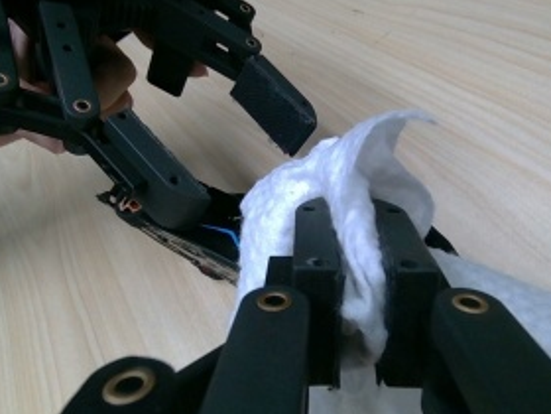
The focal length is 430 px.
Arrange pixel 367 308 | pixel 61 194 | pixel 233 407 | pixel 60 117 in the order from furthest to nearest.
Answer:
pixel 61 194 → pixel 60 117 → pixel 367 308 → pixel 233 407

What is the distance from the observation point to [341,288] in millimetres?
76

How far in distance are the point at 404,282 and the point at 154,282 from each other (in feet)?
0.602

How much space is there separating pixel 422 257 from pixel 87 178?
29.4 centimetres

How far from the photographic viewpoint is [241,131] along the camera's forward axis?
281 mm

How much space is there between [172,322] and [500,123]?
18.7 centimetres

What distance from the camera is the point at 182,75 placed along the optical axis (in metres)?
0.201

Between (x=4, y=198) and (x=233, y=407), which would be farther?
(x=4, y=198)

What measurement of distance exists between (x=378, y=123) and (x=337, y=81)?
0.183m

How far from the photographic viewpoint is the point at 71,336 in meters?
0.232

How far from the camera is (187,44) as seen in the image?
0.597 ft

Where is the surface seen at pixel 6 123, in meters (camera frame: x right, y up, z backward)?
(-0.084, 0.026, -0.138)

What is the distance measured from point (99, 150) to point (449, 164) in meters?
0.152

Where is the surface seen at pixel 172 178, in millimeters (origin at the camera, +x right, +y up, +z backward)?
(-32, 9, -137)

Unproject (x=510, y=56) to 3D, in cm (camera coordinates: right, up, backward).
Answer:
(13.0, 8.3, -22.6)

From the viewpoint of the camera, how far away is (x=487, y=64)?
22.9cm

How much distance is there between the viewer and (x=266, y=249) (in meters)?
0.090

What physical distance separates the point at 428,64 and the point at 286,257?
20.8 cm

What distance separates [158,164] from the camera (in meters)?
0.136

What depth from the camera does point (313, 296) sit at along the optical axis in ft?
0.239

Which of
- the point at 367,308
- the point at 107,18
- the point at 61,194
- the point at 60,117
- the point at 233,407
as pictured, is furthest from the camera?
the point at 61,194

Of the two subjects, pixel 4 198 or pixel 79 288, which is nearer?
pixel 79 288

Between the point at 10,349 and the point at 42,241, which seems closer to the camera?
the point at 10,349
